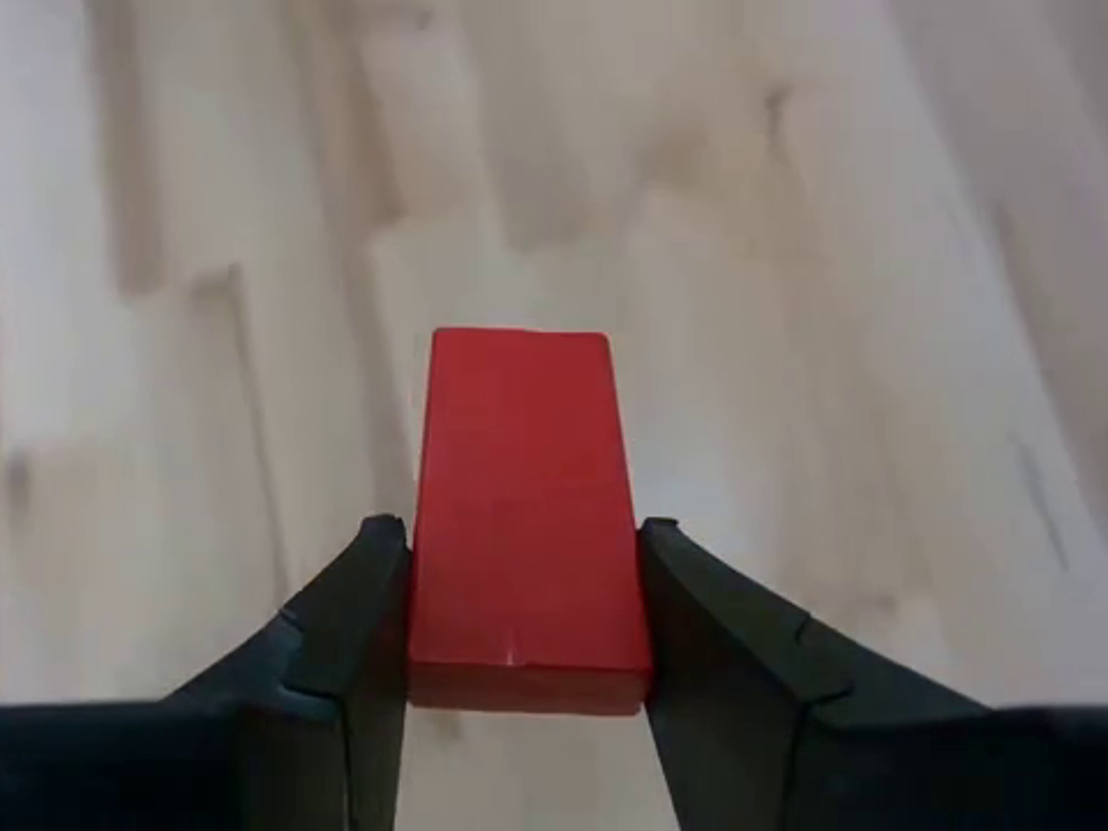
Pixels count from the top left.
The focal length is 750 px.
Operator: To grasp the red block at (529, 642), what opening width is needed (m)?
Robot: 0.029 meters
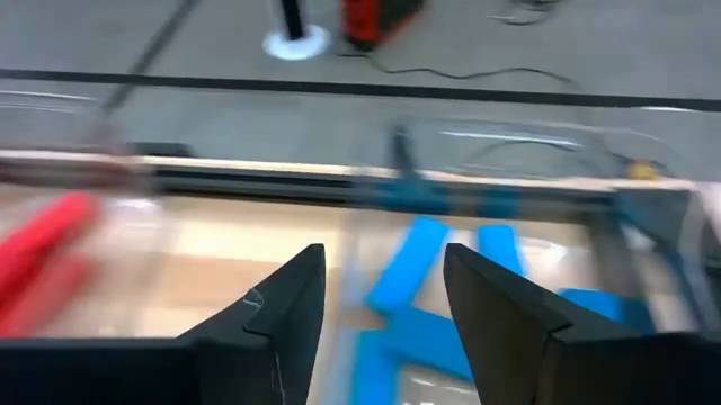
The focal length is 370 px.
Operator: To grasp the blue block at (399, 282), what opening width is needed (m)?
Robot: 0.025 meters
